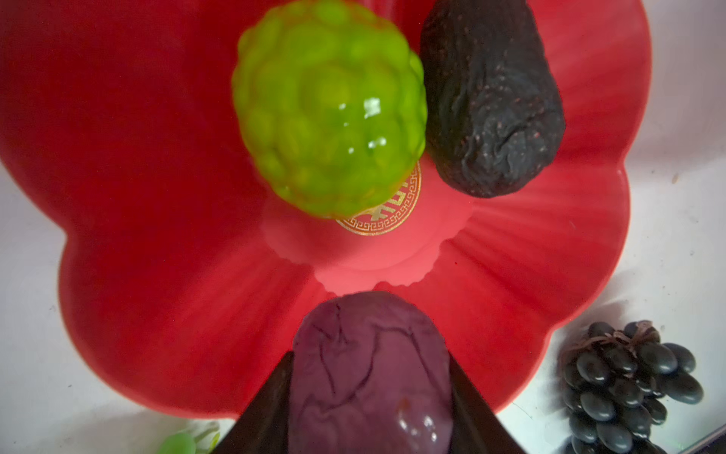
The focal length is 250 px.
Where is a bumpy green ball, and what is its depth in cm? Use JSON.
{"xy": [329, 93], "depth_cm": 7.1}
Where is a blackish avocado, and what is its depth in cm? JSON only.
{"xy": [495, 126], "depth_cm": 10.2}
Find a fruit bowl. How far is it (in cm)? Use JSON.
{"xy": [197, 268], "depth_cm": 11.8}
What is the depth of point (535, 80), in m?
0.10
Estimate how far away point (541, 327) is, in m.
0.14
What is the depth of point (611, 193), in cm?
13.4
